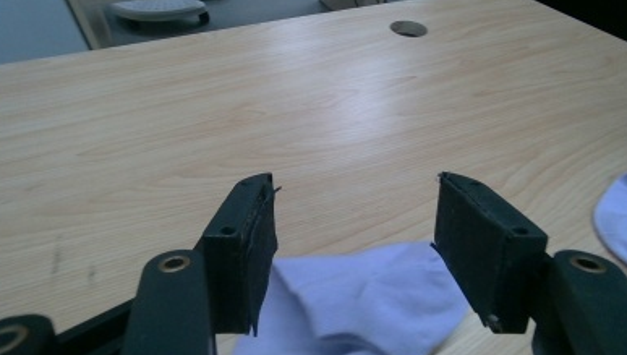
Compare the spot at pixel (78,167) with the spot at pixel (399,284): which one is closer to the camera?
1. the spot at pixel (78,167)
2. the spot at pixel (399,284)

2. the spot at pixel (399,284)

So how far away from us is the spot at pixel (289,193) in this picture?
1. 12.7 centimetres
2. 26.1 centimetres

2. 26.1 centimetres

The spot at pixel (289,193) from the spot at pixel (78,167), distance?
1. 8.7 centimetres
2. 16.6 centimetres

2. 16.6 centimetres

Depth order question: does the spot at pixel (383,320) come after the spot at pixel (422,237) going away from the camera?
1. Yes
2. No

2. No

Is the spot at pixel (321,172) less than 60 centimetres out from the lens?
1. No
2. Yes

2. Yes

